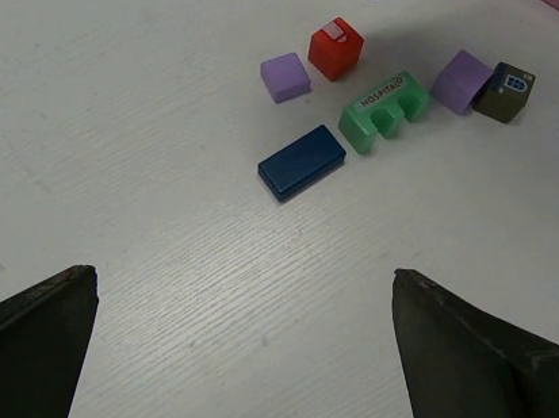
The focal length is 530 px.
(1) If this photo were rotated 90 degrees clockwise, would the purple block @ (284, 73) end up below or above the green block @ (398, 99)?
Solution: Above.
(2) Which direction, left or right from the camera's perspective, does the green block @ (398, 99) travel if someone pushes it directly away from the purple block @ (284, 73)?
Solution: Right.
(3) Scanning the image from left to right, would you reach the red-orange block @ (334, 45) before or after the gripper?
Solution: After.
